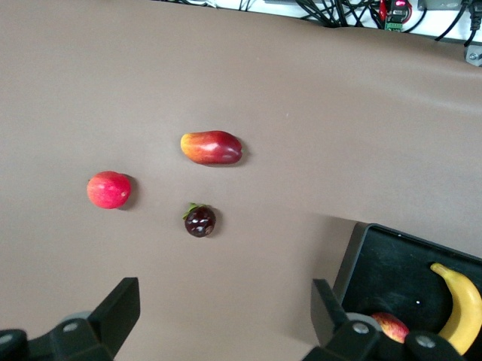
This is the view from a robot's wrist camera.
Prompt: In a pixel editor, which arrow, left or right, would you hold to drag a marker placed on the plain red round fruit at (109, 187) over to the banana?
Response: right

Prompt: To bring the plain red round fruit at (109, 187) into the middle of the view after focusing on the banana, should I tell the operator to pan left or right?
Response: left

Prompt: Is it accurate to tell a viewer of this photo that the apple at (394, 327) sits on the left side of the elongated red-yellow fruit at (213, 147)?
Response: no

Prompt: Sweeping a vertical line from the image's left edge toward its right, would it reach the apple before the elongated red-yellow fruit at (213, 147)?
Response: no

